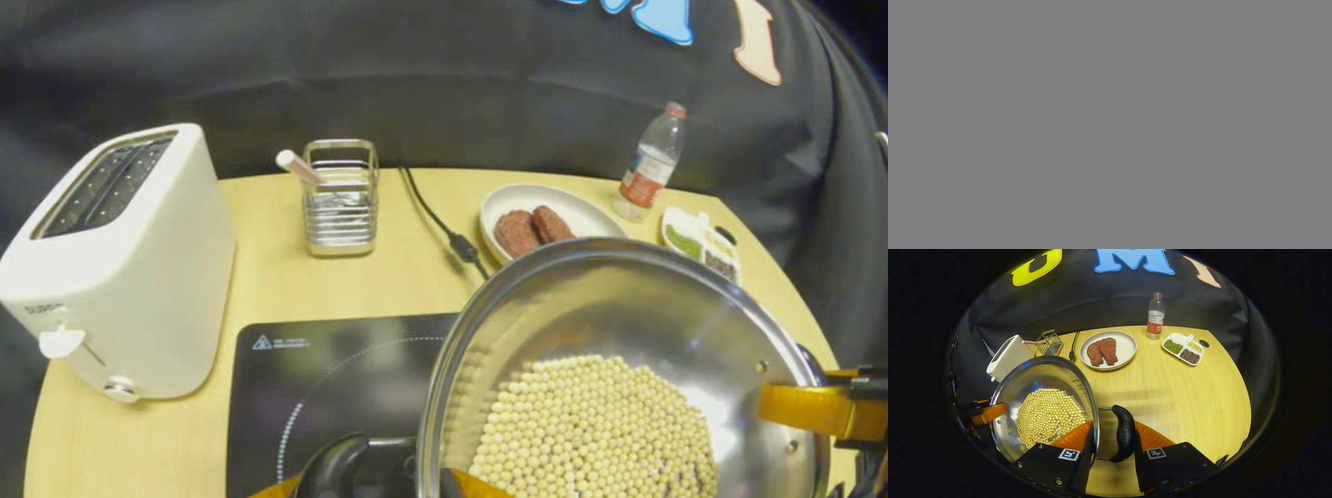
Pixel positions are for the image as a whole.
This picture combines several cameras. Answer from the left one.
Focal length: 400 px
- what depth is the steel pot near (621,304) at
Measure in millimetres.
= 234
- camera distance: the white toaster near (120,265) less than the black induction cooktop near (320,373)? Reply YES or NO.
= YES
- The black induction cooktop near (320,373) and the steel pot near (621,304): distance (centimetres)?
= 21.1
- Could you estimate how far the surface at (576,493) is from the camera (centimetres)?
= 16.4
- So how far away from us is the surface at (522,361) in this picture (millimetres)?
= 216
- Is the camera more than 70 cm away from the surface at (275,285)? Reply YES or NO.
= NO
